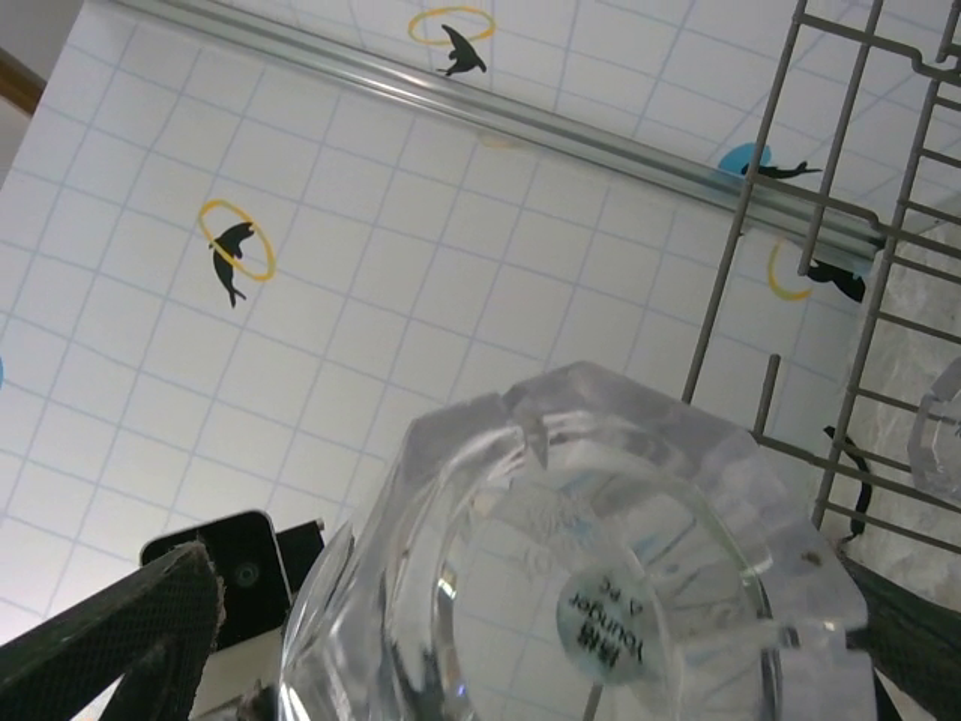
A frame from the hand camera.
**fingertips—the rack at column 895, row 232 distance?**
11.6 inches, roughly.

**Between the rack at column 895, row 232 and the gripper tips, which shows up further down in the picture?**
The gripper tips are further down in the picture.

